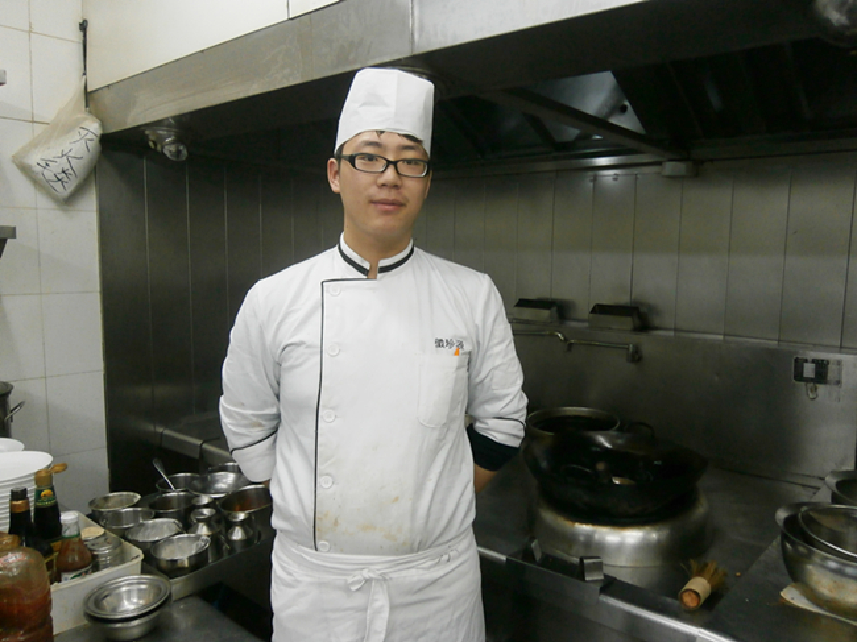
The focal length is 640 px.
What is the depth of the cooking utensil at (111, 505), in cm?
167.6
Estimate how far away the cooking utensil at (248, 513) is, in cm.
162.7
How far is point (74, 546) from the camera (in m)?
1.19
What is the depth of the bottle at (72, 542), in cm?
122.0
